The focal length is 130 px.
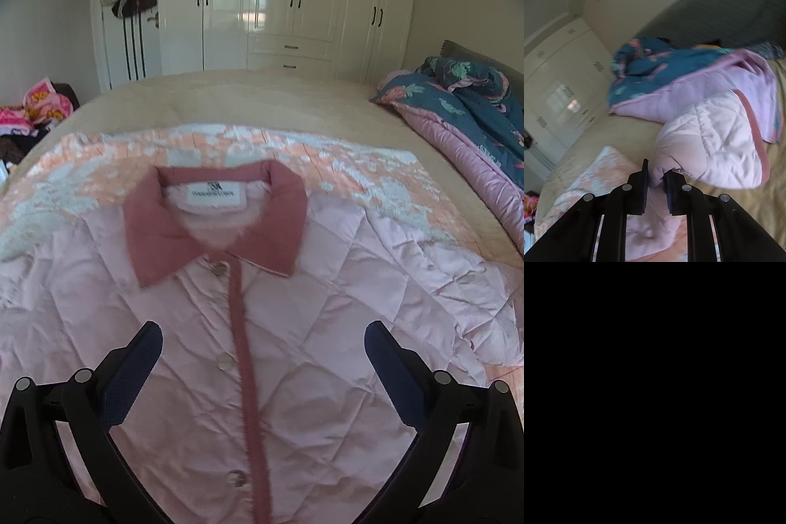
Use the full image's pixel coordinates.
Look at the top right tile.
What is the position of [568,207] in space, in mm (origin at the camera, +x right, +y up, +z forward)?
(-391, -345, 386)

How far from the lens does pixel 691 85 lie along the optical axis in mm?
302

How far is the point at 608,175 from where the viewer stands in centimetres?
40.3

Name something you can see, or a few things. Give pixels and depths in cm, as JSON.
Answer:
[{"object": "sleeve", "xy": [710, 141], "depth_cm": 12.8}]

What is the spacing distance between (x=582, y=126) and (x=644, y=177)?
255.5 centimetres

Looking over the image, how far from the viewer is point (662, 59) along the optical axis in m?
0.54

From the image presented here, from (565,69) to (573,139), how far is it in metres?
1.42

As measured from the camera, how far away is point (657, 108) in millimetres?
427

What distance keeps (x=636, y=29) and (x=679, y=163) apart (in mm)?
1954

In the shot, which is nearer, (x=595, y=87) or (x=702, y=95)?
(x=702, y=95)

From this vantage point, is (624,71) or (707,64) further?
(624,71)

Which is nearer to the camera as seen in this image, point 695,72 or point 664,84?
point 695,72

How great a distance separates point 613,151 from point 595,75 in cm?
226.9

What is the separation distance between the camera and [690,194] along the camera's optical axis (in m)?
0.07

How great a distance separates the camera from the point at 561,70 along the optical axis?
5.638ft

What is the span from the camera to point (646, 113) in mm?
497

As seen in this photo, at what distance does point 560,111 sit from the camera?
1.89 meters

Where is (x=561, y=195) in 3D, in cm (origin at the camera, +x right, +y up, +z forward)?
(-51.8, -35.3, 48.1)
